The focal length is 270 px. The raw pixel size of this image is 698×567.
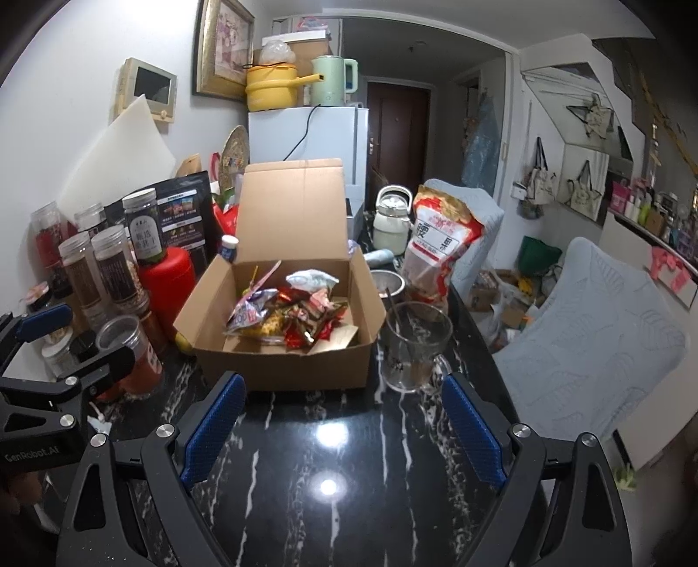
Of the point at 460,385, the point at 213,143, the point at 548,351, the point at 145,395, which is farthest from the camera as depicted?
the point at 213,143

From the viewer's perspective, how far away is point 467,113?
91.08 inches

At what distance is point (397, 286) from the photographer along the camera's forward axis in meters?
0.533

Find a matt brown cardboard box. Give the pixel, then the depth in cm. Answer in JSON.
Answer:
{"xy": [279, 362], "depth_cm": 31.8}

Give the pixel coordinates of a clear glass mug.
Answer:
[415, 349]

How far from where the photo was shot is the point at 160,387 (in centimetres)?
33.4

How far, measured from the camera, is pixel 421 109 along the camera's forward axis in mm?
3009

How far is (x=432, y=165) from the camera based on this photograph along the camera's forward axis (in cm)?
332.7

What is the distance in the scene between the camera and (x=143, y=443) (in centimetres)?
6.0

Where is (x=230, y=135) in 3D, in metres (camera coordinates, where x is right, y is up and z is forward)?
(-0.312, 0.443, 0.591)

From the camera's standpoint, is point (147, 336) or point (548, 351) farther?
point (548, 351)

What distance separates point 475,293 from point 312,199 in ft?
4.837

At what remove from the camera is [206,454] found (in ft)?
0.239

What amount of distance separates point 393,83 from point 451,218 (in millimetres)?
3712

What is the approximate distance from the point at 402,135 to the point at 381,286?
3640 millimetres

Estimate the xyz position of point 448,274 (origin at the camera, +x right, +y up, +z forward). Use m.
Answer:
(0.191, 0.042, 0.465)

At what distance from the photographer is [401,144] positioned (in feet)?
11.010

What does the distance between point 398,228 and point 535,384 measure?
0.552m

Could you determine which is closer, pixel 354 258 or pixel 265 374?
pixel 265 374

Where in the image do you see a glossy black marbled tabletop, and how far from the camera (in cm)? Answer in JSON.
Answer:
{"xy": [332, 458], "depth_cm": 28.0}
